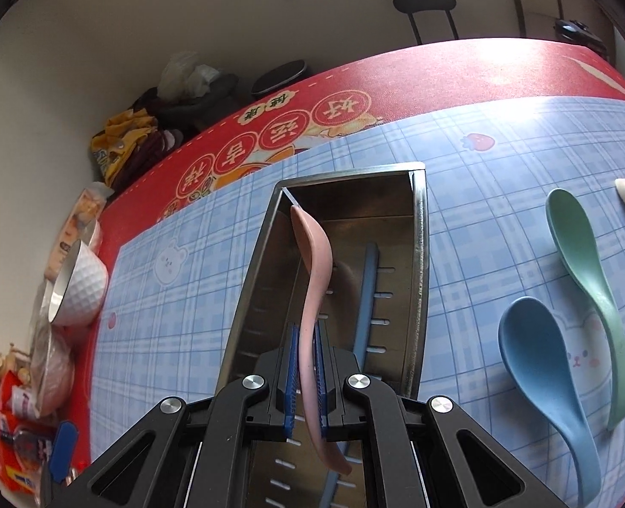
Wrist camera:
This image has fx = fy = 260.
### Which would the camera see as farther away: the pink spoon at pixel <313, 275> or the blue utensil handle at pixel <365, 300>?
the blue utensil handle

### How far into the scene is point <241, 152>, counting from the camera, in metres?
0.309 metres from the camera.

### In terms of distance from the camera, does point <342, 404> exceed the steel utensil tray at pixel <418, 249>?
No.

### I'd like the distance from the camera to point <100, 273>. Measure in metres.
Estimated at 0.314 metres.

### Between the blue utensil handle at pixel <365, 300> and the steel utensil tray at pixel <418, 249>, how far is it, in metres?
My estimate is 0.050 metres.

